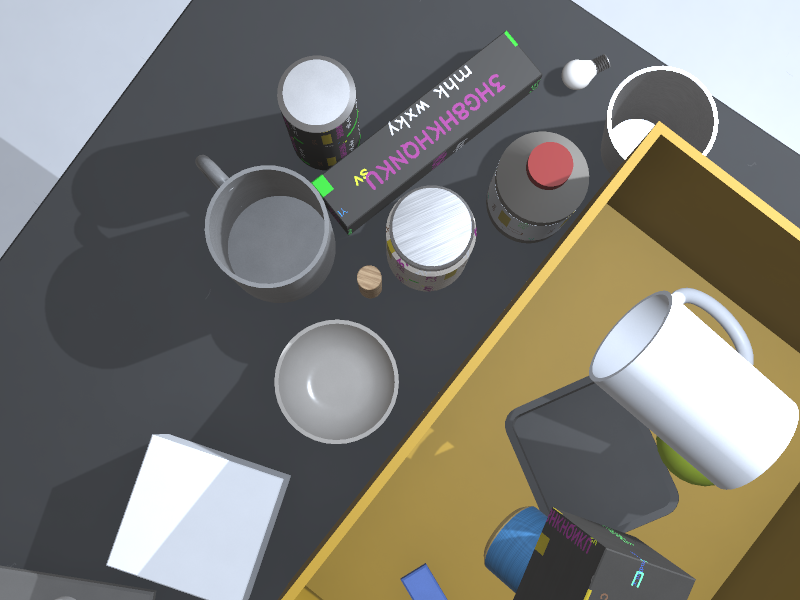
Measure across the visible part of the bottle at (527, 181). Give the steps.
True size ≈ 6.1 cm
Opposite edges: (499, 162), (573, 212)
Apparent size = √((573 − 499)² + (212 − 162)²) = 89 px
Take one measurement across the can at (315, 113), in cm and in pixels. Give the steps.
True size ≈ 5.0 cm
Opposite edges: (285, 124), (356, 100)
Apparent size = √((356 − 285)² + (124 − 100)²) = 75 px
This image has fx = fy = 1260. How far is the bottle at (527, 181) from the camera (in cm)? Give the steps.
Distance = focal length × true size ÷ apparent size = 1260 × 6.1 ÷ 89 = 86.4 cm
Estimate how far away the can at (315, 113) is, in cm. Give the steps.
Distance = focal length × true size ÷ apparent size = 1260 × 5.0 ÷ 75 = 84.0 cm
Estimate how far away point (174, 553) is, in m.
0.880
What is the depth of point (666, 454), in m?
0.847
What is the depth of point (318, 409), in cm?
95.3
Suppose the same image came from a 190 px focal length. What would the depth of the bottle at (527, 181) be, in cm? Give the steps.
Distance = focal length × true size ÷ apparent size = 190 × 6.1 ÷ 89 = 13.0 cm
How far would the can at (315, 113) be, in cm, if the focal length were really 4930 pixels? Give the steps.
Distance = focal length × true size ÷ apparent size = 4930 × 5.0 ÷ 75 = 328.7 cm
